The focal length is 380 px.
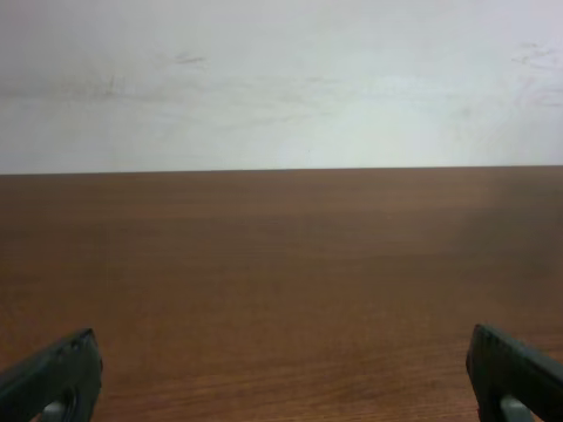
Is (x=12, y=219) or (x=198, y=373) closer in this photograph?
(x=198, y=373)

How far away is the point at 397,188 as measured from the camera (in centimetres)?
61.3

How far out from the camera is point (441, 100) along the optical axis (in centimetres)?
64.5

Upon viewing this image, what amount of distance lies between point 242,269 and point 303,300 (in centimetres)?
8.1

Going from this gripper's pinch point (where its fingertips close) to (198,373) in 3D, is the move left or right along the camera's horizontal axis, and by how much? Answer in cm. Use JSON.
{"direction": "left", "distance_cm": 6.6}

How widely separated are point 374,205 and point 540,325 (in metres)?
0.258

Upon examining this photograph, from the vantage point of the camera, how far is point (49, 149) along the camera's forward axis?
609mm

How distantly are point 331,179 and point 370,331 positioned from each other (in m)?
0.334

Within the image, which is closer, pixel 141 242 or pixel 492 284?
pixel 492 284

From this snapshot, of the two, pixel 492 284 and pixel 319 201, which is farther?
pixel 319 201

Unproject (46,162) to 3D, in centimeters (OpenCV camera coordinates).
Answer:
(-38.0, -7.9, 61.8)

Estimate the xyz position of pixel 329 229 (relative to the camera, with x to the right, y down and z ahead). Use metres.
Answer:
(0.062, 0.024, 0.495)

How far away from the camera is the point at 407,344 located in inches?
12.98

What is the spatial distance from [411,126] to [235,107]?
11.98 inches

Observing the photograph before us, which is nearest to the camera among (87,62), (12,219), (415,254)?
(415,254)

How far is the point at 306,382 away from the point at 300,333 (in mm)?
50

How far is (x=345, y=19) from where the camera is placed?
1.863 feet

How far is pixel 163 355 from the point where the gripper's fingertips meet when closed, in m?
0.252

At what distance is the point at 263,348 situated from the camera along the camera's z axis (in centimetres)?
32.1

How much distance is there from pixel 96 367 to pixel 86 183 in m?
0.571

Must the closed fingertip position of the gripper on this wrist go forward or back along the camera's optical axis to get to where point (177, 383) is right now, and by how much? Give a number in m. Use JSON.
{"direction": "forward", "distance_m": 0.195}

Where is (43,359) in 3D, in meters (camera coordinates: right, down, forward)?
(-0.047, 0.029, 0.075)

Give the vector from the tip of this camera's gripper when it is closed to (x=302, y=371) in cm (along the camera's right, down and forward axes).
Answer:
(1.6, 9.4, 20.7)

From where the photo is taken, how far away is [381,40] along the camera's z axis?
0.587m

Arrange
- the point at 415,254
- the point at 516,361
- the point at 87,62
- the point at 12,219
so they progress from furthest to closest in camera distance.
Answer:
1. the point at 87,62
2. the point at 12,219
3. the point at 415,254
4. the point at 516,361

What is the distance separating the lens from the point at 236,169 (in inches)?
26.11

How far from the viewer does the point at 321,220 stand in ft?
1.686
